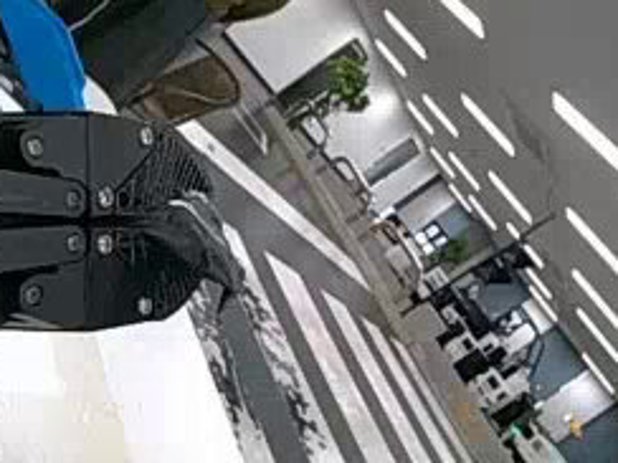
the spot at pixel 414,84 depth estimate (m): 6.85
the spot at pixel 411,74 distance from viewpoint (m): 6.85
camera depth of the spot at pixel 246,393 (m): 2.46
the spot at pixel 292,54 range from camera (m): 6.74
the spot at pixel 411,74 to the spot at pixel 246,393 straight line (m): 5.39
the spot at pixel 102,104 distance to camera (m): 0.88
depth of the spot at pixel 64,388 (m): 0.43
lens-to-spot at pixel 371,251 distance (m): 7.35
